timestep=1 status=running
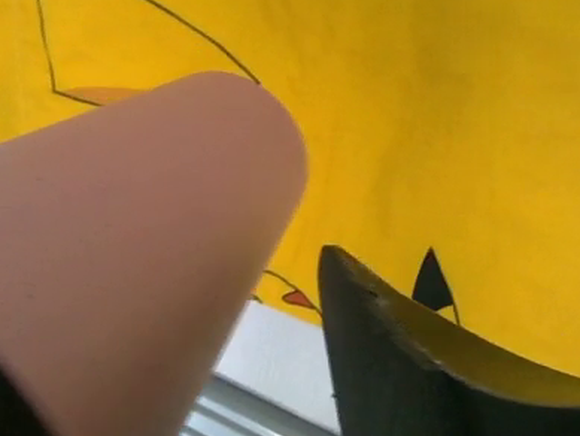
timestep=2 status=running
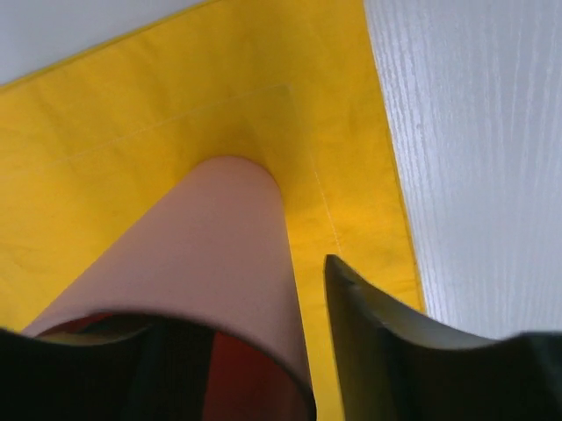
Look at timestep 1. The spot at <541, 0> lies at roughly 25 centimeters from the camera.
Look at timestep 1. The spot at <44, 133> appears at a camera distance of 13 centimeters.
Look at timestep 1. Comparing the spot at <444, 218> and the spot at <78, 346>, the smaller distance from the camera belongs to the spot at <78, 346>.
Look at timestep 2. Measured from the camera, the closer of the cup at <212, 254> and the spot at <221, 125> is the cup at <212, 254>.
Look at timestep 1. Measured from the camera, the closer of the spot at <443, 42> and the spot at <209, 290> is the spot at <209, 290>.
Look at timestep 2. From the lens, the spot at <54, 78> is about 17 centimeters away.
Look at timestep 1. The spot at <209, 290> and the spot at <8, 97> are 34 centimeters apart.
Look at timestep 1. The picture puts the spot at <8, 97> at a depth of 39 centimeters.
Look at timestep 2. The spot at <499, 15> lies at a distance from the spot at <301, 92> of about 9 centimeters.
